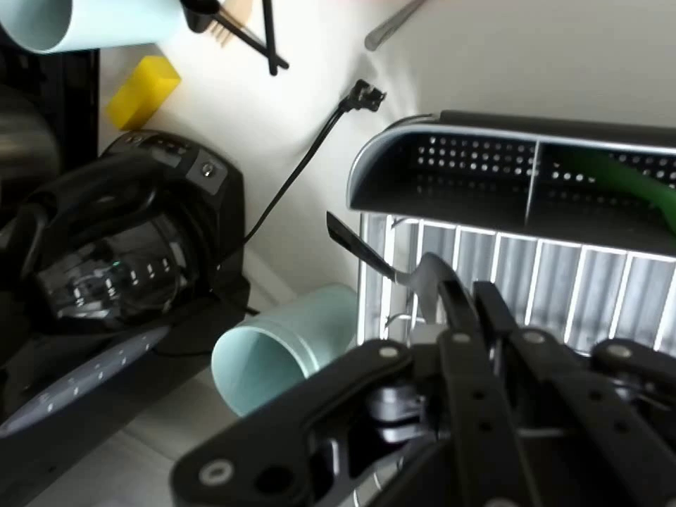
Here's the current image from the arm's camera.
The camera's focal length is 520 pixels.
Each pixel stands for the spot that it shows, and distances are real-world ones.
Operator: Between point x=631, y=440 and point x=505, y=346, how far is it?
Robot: 1.9 inches
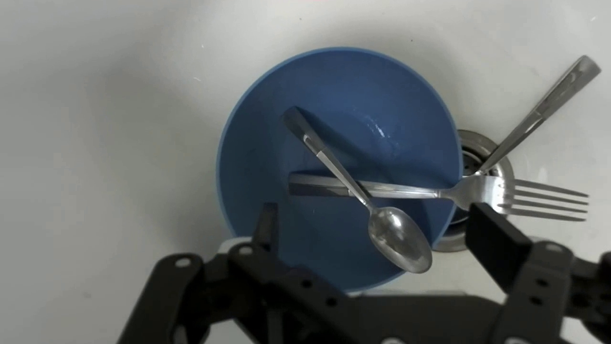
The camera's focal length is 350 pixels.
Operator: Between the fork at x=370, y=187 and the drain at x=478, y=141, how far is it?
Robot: 4.2 inches
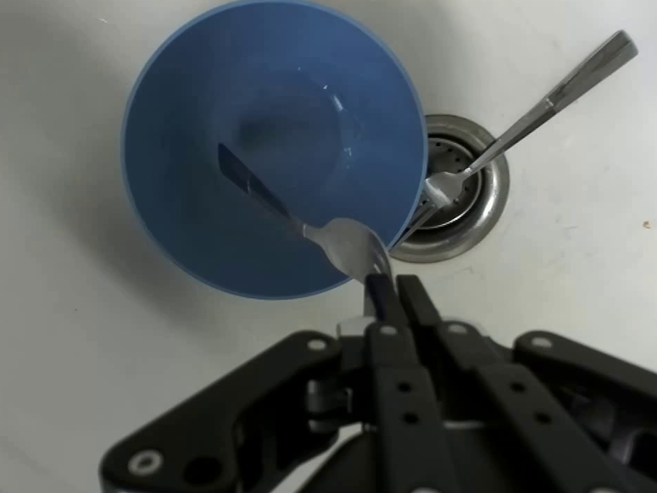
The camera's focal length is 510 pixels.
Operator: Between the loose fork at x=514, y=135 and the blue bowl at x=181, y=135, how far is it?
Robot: 8.7 inches
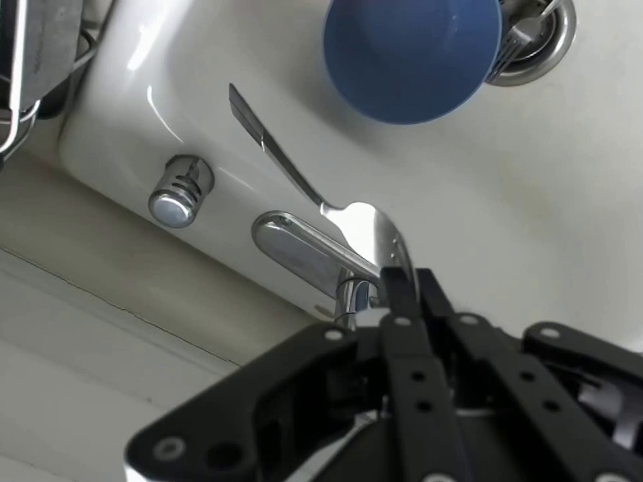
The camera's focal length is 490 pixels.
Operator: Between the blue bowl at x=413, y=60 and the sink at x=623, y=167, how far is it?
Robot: 11.5 inches
